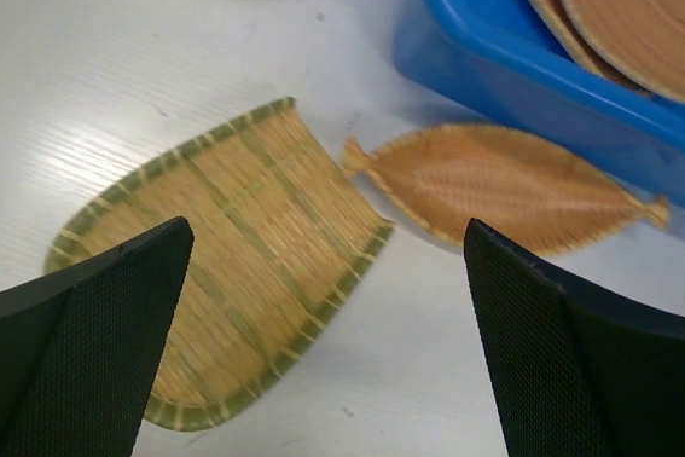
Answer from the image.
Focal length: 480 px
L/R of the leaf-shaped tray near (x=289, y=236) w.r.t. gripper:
Left.
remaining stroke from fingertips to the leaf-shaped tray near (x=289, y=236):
102 mm.
